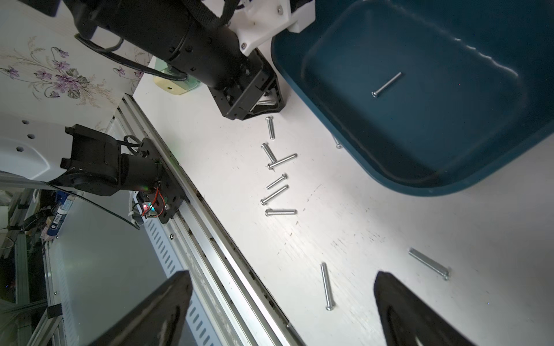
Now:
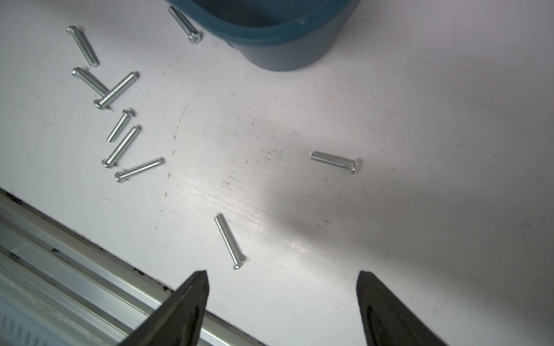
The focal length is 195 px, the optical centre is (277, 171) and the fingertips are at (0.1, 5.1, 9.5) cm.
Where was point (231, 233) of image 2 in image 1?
[329, 281]
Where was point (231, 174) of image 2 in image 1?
[341, 239]
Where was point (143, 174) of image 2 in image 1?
[281, 216]
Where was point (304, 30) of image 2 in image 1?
[430, 195]
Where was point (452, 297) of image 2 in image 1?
out of view
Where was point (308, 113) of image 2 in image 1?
[413, 218]
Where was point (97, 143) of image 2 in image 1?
[260, 187]
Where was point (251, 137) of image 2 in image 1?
[362, 219]
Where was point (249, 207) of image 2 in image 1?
[348, 268]
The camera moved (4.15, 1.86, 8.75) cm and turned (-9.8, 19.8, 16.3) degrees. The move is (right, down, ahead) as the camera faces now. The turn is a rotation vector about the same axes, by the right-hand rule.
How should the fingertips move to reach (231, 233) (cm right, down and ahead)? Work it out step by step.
Match in image 1: (329, 281)
Lens distortion: small
Without the rotation = (329, 281) rotated by (9.8, -19.8, -16.3) degrees = (281, 229)
Shift in x = 281 - 231 = 50 px
Pixels from centre = 281 - 277 = 4 px
Depth = (focal length * move right - pixels from centre * move ahead) / shift = (195 * 4.15 - 4 * 8.75) / 50 = (809.25 - 35) / 50 = 774.25 / 50 = 15.5 cm
Right of the camera ≈ -3.7 cm
Down from the camera ≈ 4.6 cm
Offset = (right, down, depth) - fingertips = (-3.7, 4.6, 15.5) - (0.1, 5.1, 9.5) = (-3.8, -0.5, 6.0) cm
Between the fingers? no
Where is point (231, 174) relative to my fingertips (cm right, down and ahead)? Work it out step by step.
Match in image 1: (341, 239)
Lens distortion: small
Without the rotation = (341, 239) rotated by (9.8, -19.8, -16.3) degrees = (281, 191)
Shift in x = 281 - 231 = 50 px
Pixels from centre = 281 - 277 = 4 px
Depth = (focal length * move right - pixels from centre * move ahead) / shift = (195 * 4.15 - 4 * 8.75) / 50 = (809.25 - 35) / 50 = 774.25 / 50 = 15.5 cm
Right of the camera = (x - centre x) * depth / focal length = (231 - 277) * 15.5 / 195 = -3.7 cm
Down from the camera = (y - centre y) * depth / focal length = (174 - 171) * 15.5 / 195 = 0.2 cm
Offset = (right, down, depth) - fingertips = (-3.7, 0.2, 15.5) - (0.1, 5.1, 9.5) = (-3.8, -4.9, 6.0) cm
Between the fingers? no
